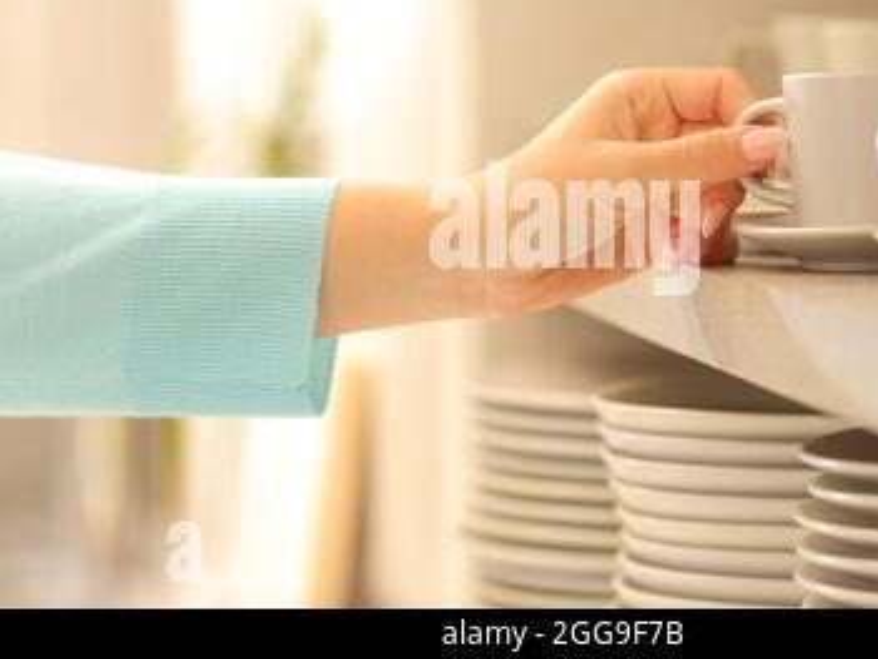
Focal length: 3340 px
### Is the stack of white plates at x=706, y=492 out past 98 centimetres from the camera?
Yes.

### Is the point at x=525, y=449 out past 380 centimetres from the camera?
No.

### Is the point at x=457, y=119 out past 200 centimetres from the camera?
Yes.

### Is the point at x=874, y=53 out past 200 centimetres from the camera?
Yes.

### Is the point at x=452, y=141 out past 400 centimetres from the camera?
No.

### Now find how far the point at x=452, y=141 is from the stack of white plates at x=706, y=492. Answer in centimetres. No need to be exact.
79 centimetres.

